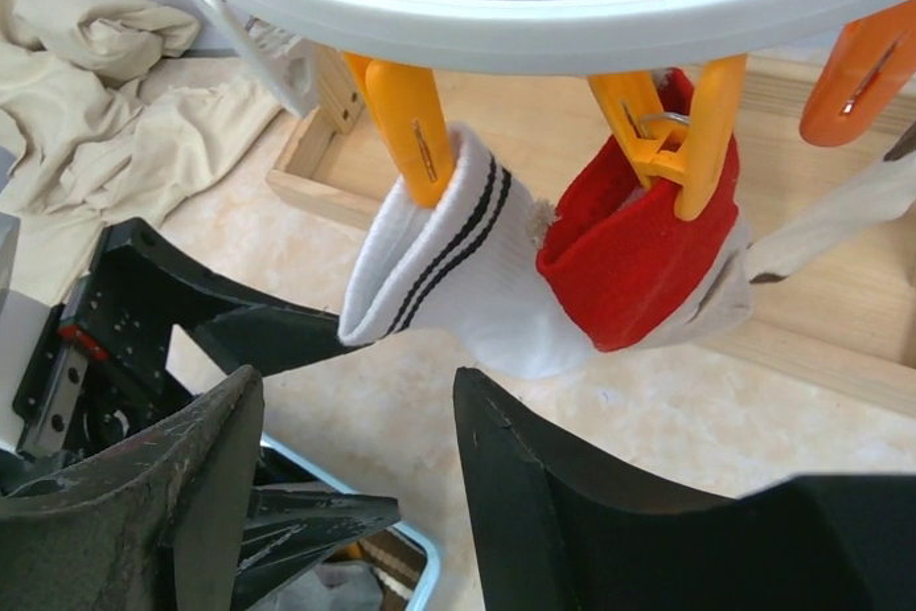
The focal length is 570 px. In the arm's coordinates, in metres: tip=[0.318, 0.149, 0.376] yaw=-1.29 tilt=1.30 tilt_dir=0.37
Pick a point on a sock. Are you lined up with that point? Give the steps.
Sock: pixel (415, 286)
Where the gripper would land, going straight down: (501, 493)
Offset right in the picture ≈ 0.011 m, after correcting for the viewing angle (in raw pixels, the point is left of the landing spot)
Offset up in the picture ≈ 0.033 m
Picture right, in the arm's axes = (cos(yaw), sin(yaw)) = (cos(-1.29), sin(-1.29)) = (0.277, -0.961)
Picture up, in the arm's axes = (-sin(yaw), cos(yaw)) = (0.961, 0.277)
Move = offset right · picture right + offset up · picture up = 0.011 · (0.277, -0.961) + 0.033 · (0.961, 0.277) = (0.035, -0.001) m
Target = tip + move = (0.318, 0.149) + (0.035, -0.001) = (0.353, 0.148) m
Length of the move = √(0.035² + (-0.001)²) = 0.035 m
Lined up (within 0.02 m)? 0.035 ≥ 0.02, so no
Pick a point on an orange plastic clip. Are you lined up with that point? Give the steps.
Orange plastic clip: pixel (887, 42)
Where the gripper would land, going straight down: (501, 493)
Offset right in the picture ≈ 0.128 m
Offset up in the picture ≈ 0.060 m
Picture right, in the arm's axes = (cos(yaw), sin(yaw)) = (cos(-1.29), sin(-1.29)) = (0.277, -0.961)
Picture up, in the arm's axes = (-sin(yaw), cos(yaw)) = (0.961, 0.277)
Move = offset right · picture right + offset up · picture up = 0.128 · (0.277, -0.961) + 0.060 · (0.961, 0.277) = (0.093, -0.106) m
Target = tip + move = (0.318, 0.149) + (0.093, -0.106) = (0.411, 0.043) m
Length of the move = √(0.093² + (-0.106)²) = 0.141 m
Lined up (within 0.02 m)? 0.141 ≥ 0.02, so no
